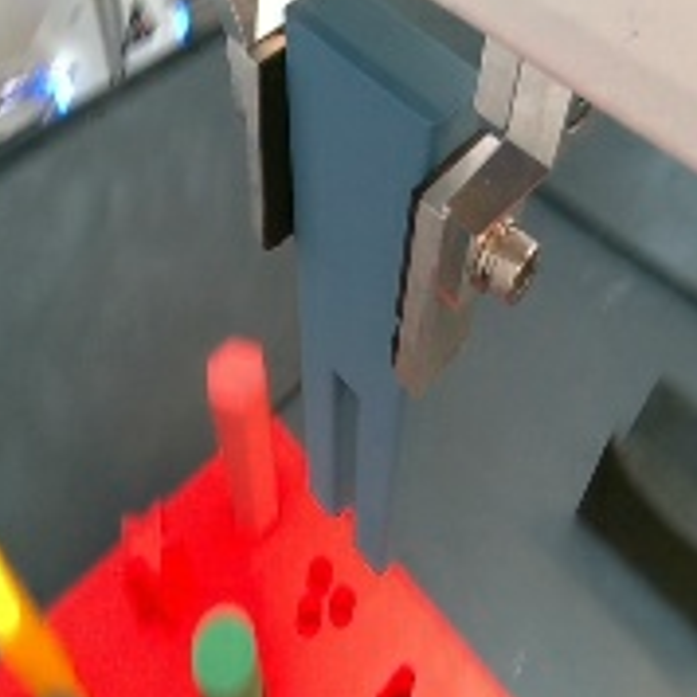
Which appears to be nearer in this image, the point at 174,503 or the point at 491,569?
the point at 174,503

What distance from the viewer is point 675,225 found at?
1.915ft

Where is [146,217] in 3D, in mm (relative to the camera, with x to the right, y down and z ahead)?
(-147, -72, 444)

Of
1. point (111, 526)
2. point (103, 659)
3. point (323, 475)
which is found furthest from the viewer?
point (111, 526)

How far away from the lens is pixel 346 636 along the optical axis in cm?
35.5

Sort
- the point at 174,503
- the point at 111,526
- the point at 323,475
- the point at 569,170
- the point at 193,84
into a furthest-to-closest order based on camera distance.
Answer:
the point at 569,170 > the point at 193,84 > the point at 111,526 > the point at 174,503 > the point at 323,475

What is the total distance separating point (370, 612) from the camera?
363 mm

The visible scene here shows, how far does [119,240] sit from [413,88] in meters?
0.36

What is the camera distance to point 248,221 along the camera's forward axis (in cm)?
48.8

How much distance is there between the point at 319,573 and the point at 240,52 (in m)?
0.30

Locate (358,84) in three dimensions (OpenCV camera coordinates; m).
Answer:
(0.002, -0.037, 0.118)

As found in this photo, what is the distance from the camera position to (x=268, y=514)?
383 mm

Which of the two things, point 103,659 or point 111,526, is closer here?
point 103,659

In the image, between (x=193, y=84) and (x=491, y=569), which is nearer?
(x=491, y=569)

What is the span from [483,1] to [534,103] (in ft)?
0.08

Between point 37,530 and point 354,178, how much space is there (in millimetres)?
360

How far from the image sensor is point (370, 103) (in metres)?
0.12

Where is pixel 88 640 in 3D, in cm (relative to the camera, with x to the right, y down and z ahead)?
(-15.5, 13.0, 34.7)

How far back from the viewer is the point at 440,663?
1.141ft

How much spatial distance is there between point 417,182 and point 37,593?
388mm

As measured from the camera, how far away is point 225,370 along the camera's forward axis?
0.33 meters

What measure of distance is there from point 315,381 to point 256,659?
0.16 meters

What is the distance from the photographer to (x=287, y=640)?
0.35m
